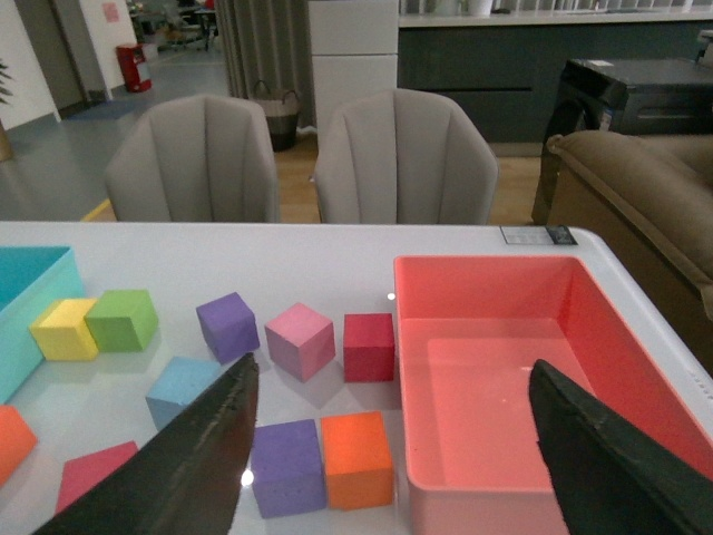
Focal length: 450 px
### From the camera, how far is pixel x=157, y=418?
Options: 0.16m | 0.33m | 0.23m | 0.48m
0.48m

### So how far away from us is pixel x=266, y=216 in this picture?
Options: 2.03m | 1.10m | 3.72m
1.10m

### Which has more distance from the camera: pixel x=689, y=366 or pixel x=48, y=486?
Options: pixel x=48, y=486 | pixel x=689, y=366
pixel x=689, y=366

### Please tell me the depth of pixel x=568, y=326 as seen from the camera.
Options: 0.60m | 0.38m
0.60m

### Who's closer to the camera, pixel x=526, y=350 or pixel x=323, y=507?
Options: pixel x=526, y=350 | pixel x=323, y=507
pixel x=323, y=507

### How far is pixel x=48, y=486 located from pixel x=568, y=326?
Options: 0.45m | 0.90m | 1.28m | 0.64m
0.64m

